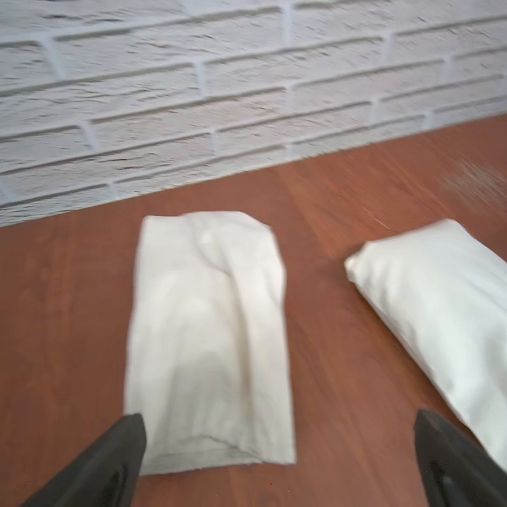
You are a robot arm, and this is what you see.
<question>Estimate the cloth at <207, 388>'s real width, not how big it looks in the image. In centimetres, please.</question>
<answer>14.0 cm</answer>
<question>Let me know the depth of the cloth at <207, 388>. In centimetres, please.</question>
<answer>23.7 cm</answer>
